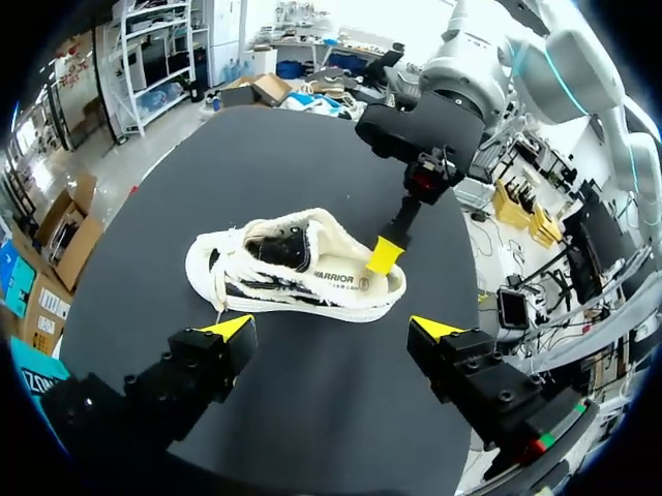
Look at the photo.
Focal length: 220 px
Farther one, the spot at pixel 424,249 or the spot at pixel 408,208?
the spot at pixel 424,249

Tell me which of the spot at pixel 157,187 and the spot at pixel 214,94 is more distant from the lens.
the spot at pixel 214,94

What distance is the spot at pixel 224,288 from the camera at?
around 0.209 m

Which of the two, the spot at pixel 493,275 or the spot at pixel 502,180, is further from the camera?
the spot at pixel 502,180

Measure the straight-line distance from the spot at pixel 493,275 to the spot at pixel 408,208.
around 1.663 m

